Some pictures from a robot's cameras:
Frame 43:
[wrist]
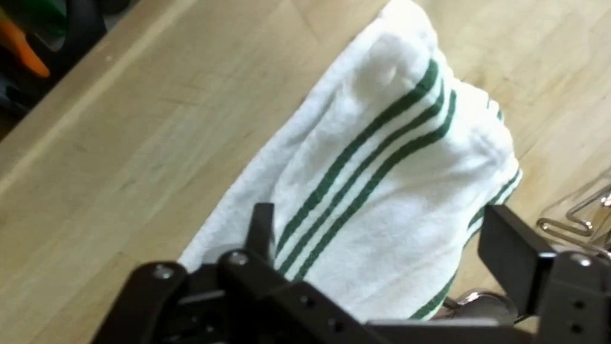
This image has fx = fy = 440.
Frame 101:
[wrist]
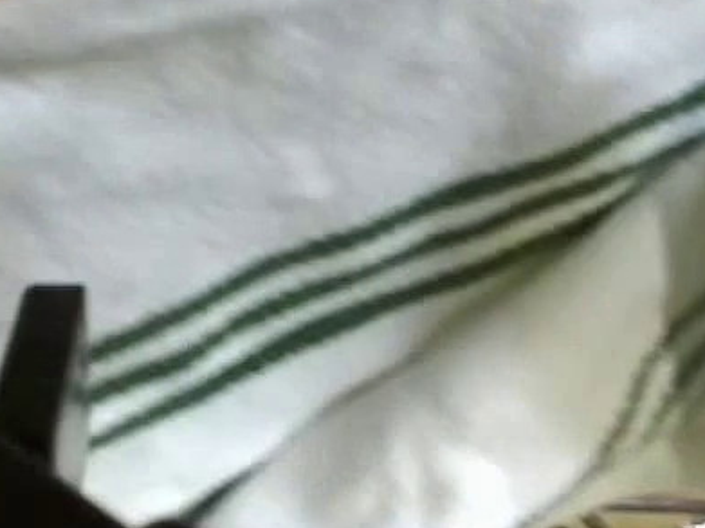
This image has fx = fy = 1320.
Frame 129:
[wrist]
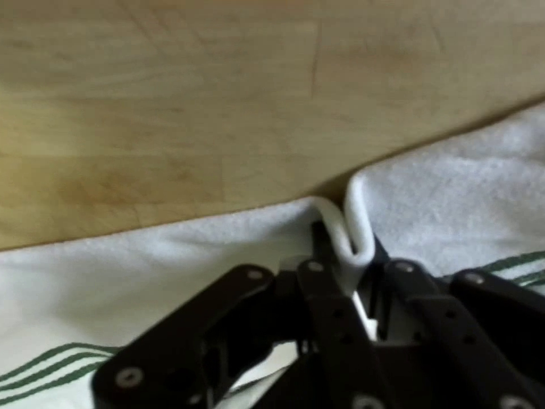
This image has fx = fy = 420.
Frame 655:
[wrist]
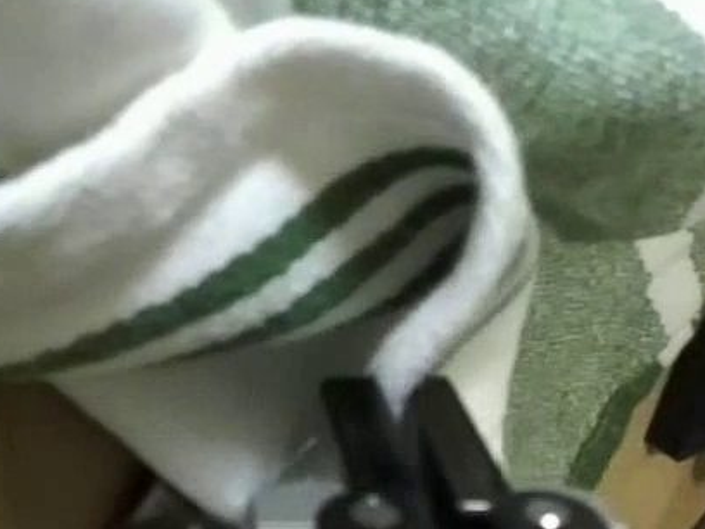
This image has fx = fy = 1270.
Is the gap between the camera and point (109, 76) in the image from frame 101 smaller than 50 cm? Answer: yes
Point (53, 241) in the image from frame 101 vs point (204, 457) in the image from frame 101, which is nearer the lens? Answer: point (53, 241) in the image from frame 101
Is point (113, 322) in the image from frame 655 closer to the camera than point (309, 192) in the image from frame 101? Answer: yes
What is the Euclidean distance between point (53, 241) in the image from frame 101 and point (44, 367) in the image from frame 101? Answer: 10.4 cm
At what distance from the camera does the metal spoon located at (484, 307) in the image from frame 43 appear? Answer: 32.0 cm
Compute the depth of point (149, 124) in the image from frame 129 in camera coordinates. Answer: 13.3 cm
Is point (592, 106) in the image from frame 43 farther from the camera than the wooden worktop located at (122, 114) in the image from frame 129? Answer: yes
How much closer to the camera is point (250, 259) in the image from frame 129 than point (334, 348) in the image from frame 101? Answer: 10.5 cm
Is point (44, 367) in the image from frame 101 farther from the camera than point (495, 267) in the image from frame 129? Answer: no
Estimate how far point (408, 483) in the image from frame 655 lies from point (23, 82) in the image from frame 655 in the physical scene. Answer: 5.9 cm
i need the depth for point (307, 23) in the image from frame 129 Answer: 11.2 cm
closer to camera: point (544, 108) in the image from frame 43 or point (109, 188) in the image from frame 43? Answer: point (109, 188) in the image from frame 43
